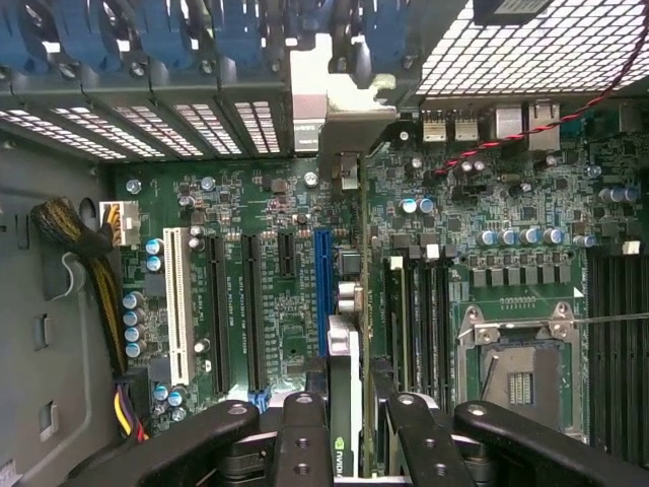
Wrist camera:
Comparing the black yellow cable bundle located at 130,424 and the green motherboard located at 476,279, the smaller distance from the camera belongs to the black yellow cable bundle.
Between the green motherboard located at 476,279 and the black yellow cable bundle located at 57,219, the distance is 21.1 cm.
